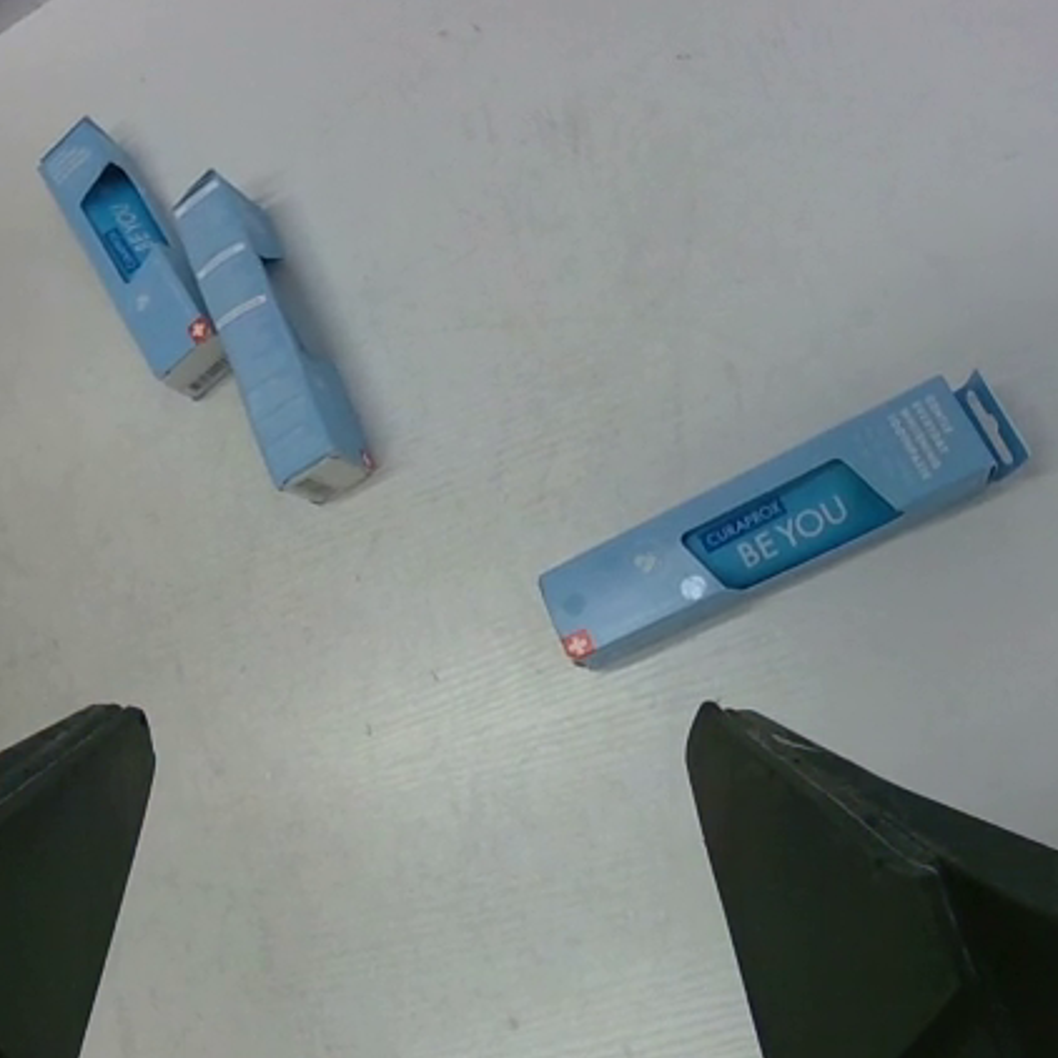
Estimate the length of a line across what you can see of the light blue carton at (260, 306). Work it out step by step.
True span ≈ 16.6 cm
Edge pixels: (210, 172), (332, 495)
Span in the image = sqrt((332 - 210)^2 + (495 - 172)^2) = 345 px
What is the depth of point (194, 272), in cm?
45.9
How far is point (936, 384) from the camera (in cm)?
33.2
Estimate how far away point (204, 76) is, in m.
0.53
